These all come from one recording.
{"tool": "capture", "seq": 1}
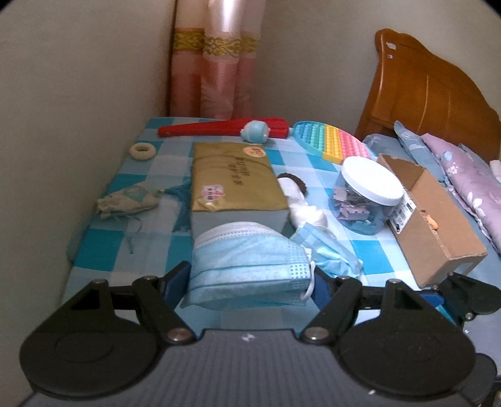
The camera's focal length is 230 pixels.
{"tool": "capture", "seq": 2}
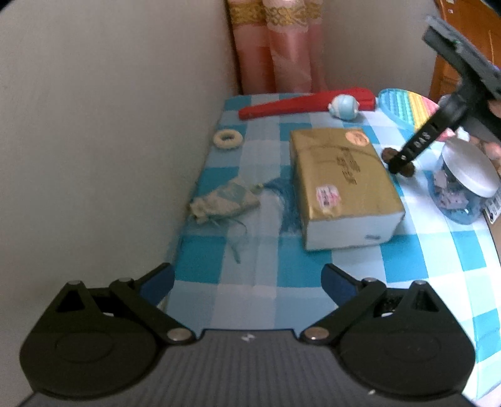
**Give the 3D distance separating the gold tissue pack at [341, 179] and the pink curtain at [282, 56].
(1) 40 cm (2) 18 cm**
1

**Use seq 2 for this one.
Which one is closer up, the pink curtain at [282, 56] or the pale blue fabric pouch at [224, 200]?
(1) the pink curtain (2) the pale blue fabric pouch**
2

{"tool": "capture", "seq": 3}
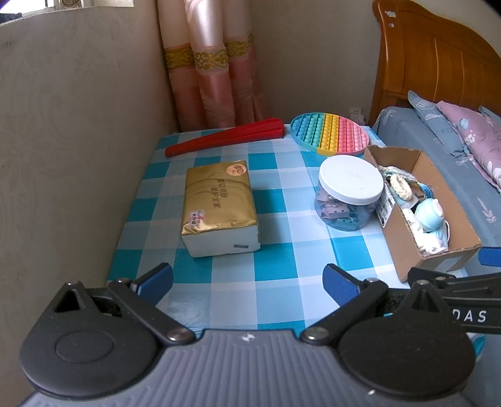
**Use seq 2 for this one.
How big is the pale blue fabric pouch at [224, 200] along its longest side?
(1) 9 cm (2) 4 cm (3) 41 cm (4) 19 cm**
1

